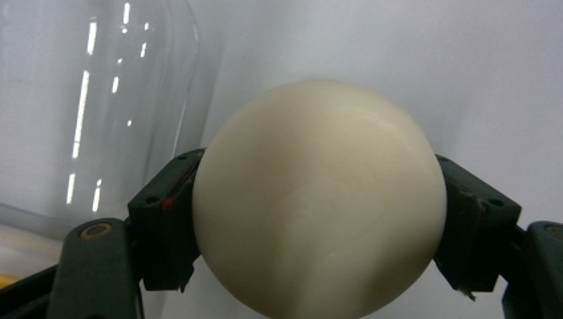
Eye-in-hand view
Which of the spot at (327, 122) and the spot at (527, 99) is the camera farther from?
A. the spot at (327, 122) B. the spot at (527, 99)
B
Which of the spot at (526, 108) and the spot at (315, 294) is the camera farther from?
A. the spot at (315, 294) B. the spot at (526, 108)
B
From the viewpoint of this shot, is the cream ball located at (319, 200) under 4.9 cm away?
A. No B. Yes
A
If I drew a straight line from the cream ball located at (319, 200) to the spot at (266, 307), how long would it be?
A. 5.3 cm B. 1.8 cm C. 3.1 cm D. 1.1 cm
C
